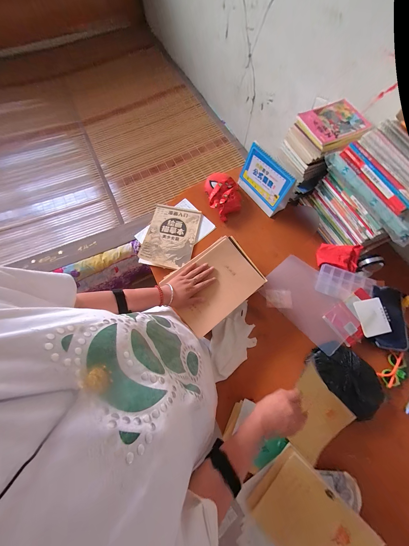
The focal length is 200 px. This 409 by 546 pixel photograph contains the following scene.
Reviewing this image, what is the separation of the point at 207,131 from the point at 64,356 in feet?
4.684

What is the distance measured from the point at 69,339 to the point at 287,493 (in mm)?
630

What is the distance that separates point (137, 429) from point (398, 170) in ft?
2.467

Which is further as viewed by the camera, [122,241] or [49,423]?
[122,241]

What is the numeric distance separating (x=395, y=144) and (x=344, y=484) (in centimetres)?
83.0

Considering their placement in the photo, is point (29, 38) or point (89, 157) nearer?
point (89, 157)

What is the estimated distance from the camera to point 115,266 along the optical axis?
1037 millimetres

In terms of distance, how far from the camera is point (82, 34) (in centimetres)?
143.3

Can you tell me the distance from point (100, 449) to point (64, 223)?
1222mm

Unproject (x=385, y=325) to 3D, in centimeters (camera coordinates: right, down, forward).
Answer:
(52.8, 15.4, 59.0)

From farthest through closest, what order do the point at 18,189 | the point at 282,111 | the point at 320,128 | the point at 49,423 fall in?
the point at 18,189 → the point at 282,111 → the point at 320,128 → the point at 49,423

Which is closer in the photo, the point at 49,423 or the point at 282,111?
the point at 49,423

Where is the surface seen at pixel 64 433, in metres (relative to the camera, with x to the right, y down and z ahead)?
(-0.111, 0.127, 0.160)

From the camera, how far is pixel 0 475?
124 millimetres

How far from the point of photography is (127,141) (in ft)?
4.243

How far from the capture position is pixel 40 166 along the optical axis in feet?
3.927

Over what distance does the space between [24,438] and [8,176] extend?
5.044ft

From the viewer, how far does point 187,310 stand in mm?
568

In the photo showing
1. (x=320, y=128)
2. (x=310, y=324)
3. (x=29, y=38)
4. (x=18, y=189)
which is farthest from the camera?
(x=29, y=38)

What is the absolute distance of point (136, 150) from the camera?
1.261m

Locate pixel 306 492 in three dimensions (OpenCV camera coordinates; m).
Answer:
(0.242, 0.521, 0.480)

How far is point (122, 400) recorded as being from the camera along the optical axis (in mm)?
211

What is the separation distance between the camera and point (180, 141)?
1259 mm
